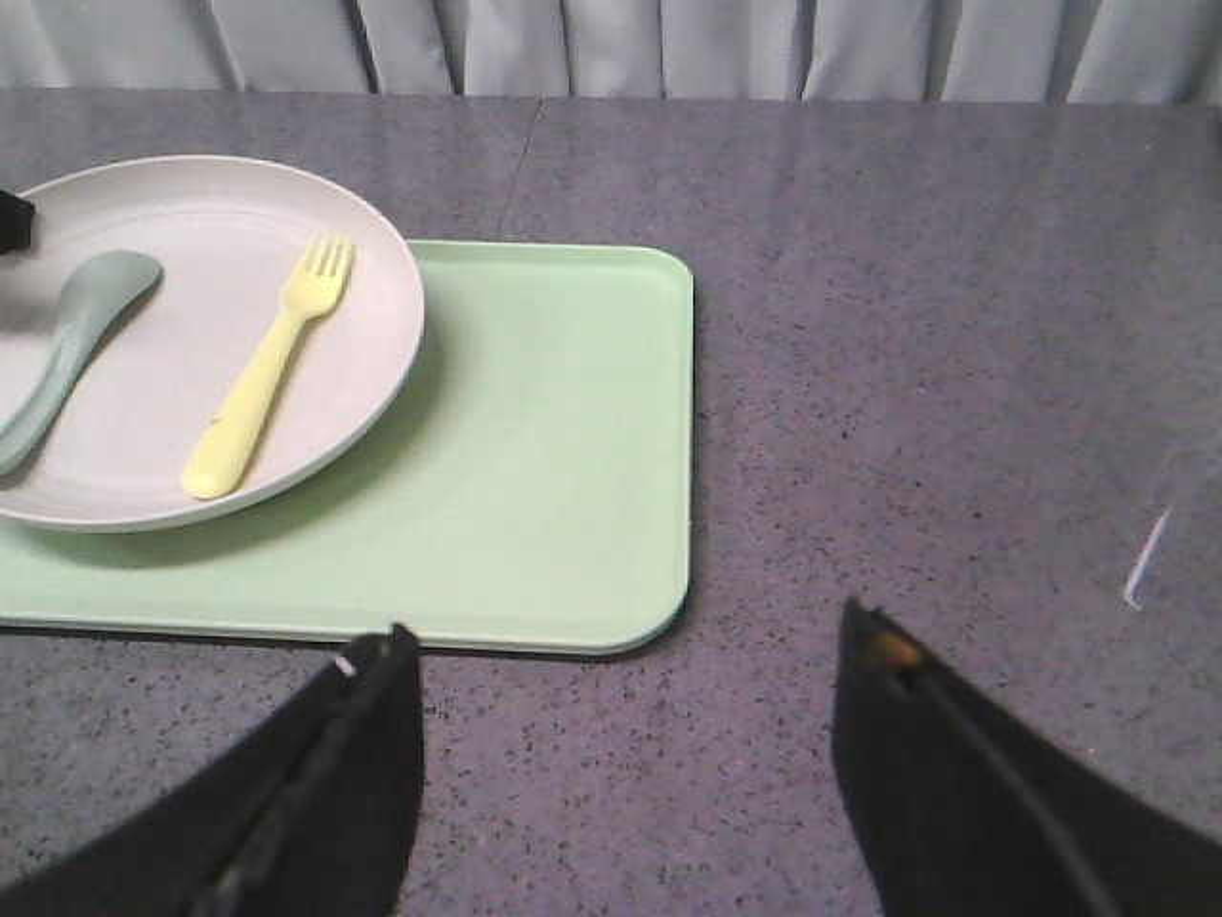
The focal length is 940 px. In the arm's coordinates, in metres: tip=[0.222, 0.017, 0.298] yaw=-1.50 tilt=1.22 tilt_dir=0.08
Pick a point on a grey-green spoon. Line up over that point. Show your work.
Grey-green spoon: at (111, 277)
Going straight down, the gripper lands: below the picture
Offset right in the picture ≈ -0.252 m
Offset up in the picture ≈ 0.335 m
Picture right, in the arm's axes = (cos(yaw), sin(yaw)) = (cos(-1.50), sin(-1.50)) = (0.071, -0.997)
Picture up, in the arm's axes = (-sin(yaw), cos(yaw)) = (0.997, 0.071)
Move = offset right · picture right + offset up · picture up = -0.252 · (0.071, -0.997) + 0.335 · (0.997, 0.071) = (0.316, 0.275) m
Target = tip + move = (0.222, 0.017) + (0.316, 0.275) = (0.538, 0.292) m
Length of the move = √(0.316² + 0.275²) = 0.419 m
Lined up to begin with (within 0.02 m)? 0.419 ≥ 0.02, so no
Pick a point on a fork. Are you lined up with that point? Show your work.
Fork: at (214, 469)
Going straight down, the gripper lands: below the picture
Offset right in the picture ≈ -0.181 m
Offset up in the picture ≈ 0.232 m
Picture right, in the arm's axes = (cos(yaw), sin(yaw)) = (cos(-1.50), sin(-1.50)) = (0.071, -0.997)
Picture up, in the arm's axes = (-sin(yaw), cos(yaw)) = (0.997, 0.071)
Move = offset right · picture right + offset up · picture up = -0.181 · (0.071, -0.997) + 0.232 · (0.997, 0.071) = (0.218, 0.197) m
Target = tip + move = (0.222, 0.017) + (0.218, 0.197) = (0.440, 0.214) m
Length of the move = √(0.218² + 0.197²) = 0.294 m
Lined up (within 0.02 m)? 0.294 ≥ 0.02, so no
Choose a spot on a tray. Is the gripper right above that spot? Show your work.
Tray: at (506, 514)
Going straight down, the gripper lands: below the picture
Offset right in the picture ≈ -0.055 m
Offset up in the picture ≈ 0.206 m
Picture right, in the arm's axes = (cos(yaw), sin(yaw)) = (cos(-1.50), sin(-1.50)) = (0.071, -0.997)
Picture up, in the arm's axes = (-sin(yaw), cos(yaw)) = (0.997, 0.071)
Move = offset right · picture right + offset up · picture up = -0.055 · (0.071, -0.997) + 0.206 · (0.997, 0.071) = (0.201, 0.069) m
Target = tip + move = (0.222, 0.017) + (0.201, 0.069) = (0.423, 0.086) m
Length of the move = √(0.201² + 0.069²) = 0.213 m
Lined up (within 0.02 m)? 0.213 ≥ 0.02, so no
